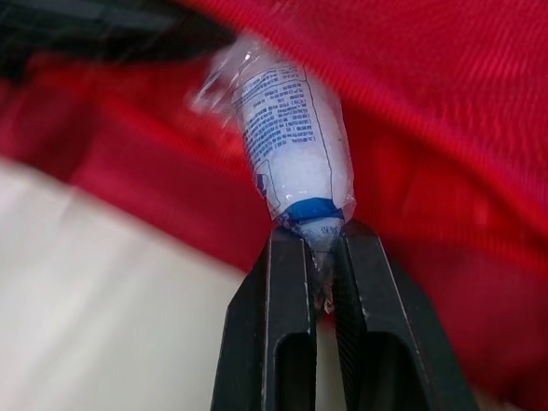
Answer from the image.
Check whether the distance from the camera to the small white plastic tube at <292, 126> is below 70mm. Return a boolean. False
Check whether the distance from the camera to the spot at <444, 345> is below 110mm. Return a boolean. True
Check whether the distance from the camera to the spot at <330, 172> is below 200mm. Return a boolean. True
